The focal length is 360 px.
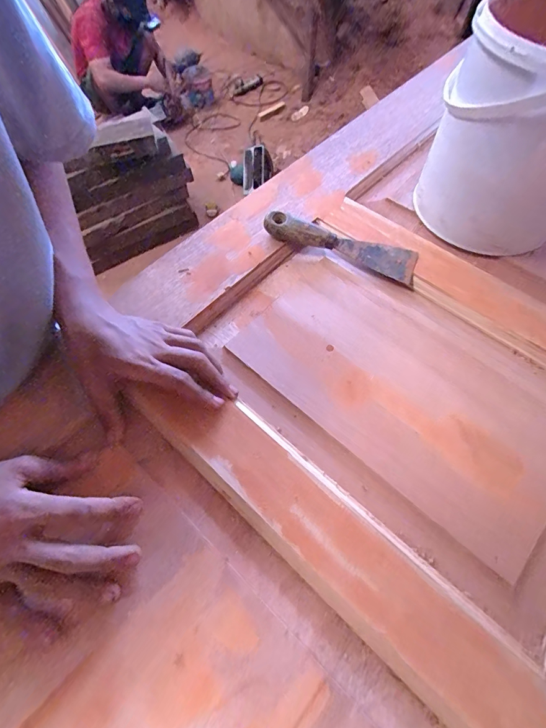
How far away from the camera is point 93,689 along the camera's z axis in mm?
250

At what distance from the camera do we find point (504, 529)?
29.7 centimetres

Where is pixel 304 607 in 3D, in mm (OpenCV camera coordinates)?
(24, 185, 273)

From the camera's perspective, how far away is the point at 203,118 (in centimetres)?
240.0

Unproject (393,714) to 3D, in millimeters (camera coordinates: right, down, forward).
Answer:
(82, 238, 245)

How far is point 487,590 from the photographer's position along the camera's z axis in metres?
0.276

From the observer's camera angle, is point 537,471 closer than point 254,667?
No

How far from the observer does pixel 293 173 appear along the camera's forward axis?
508 millimetres

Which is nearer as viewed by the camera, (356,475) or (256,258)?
(356,475)

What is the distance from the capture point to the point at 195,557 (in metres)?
0.290

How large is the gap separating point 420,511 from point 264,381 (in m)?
0.181

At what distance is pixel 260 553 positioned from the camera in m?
0.292

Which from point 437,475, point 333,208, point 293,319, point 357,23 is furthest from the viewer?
point 357,23

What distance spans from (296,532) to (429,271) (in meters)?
0.321

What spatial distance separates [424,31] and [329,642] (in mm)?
2815

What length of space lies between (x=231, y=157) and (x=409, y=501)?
7.611ft

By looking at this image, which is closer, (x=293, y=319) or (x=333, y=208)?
(x=293, y=319)

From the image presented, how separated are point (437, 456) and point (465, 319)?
0.161 m

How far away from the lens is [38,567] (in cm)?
26.0

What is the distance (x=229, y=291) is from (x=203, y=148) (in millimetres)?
2356

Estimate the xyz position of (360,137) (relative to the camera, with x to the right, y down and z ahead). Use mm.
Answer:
(138, -358, 568)

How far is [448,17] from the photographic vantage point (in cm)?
185.9

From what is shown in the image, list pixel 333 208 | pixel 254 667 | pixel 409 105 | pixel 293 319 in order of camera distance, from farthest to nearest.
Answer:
1. pixel 409 105
2. pixel 333 208
3. pixel 293 319
4. pixel 254 667
